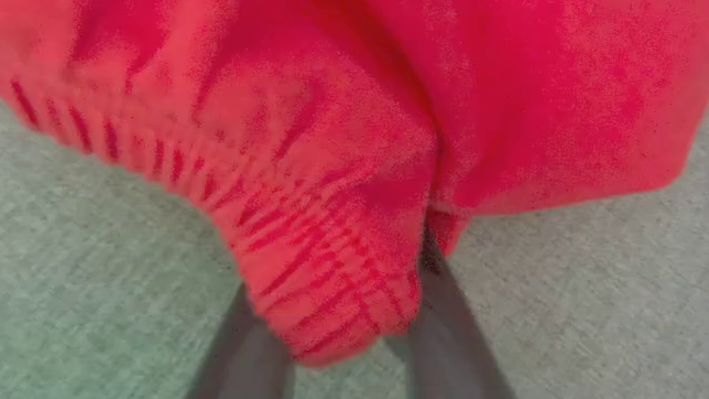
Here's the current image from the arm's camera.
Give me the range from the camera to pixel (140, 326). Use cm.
10
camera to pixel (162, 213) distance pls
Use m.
0.10
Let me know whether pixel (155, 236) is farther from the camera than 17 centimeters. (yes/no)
no
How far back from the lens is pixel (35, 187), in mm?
92
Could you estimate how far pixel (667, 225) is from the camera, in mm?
119
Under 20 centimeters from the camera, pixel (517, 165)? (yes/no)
yes
